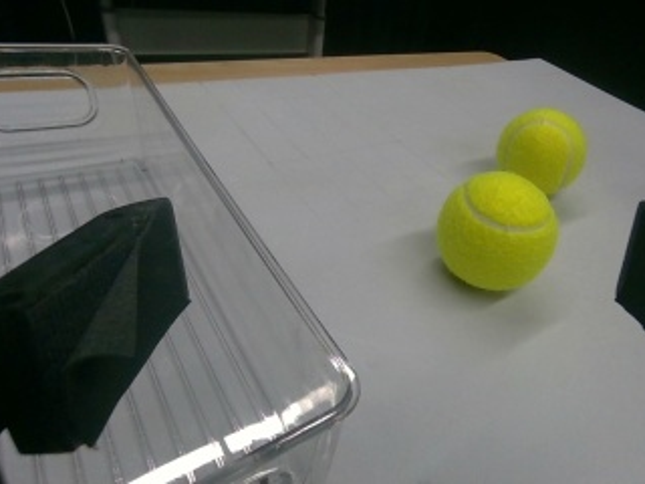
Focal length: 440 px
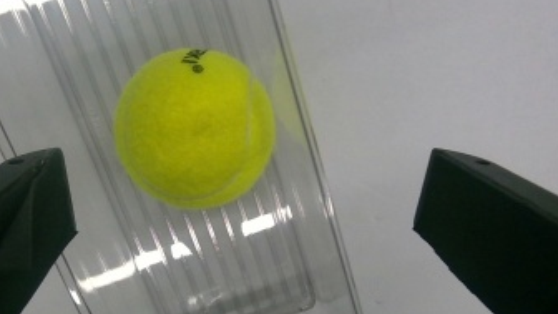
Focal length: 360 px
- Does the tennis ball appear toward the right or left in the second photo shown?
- Left
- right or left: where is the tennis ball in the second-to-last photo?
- Right
